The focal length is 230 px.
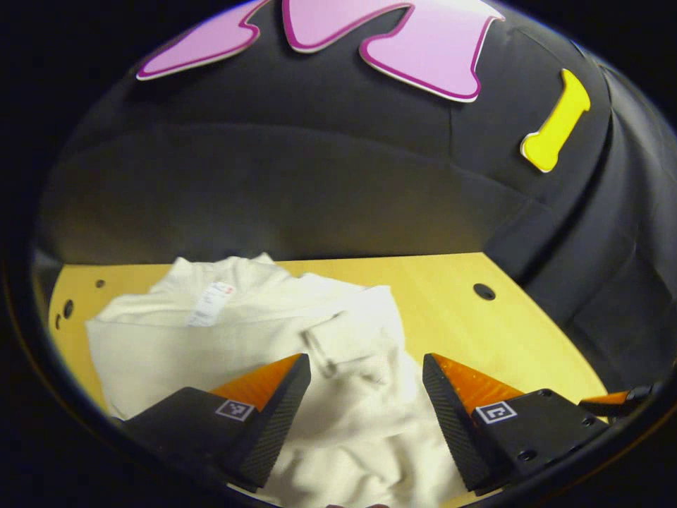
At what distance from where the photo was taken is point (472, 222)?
0.348 meters

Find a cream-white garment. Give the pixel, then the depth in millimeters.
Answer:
[237, 331], 231 millimeters

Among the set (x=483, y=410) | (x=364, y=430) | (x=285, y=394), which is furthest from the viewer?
(x=364, y=430)

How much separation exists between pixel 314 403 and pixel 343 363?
5.7 centimetres

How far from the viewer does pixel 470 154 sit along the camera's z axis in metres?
0.221

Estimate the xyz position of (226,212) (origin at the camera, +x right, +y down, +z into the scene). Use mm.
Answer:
(-141, -58, 252)

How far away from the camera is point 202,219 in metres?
0.250

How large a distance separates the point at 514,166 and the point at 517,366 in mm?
347

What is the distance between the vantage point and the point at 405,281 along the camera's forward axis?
35.9 cm

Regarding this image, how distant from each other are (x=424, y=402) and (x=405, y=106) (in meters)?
0.330

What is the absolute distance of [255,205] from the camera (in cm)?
25.4

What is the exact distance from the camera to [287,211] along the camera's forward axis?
272 millimetres

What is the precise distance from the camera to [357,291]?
31.6 cm

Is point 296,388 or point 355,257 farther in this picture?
point 355,257

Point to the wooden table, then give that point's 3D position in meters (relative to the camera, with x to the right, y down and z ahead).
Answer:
(484,331), at (0.217, 0.135, 0.271)

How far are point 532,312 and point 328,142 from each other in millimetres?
477

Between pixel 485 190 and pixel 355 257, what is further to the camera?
pixel 355 257

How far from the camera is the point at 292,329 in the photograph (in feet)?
0.787

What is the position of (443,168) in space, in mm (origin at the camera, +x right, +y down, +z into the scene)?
(126, -122, 238)
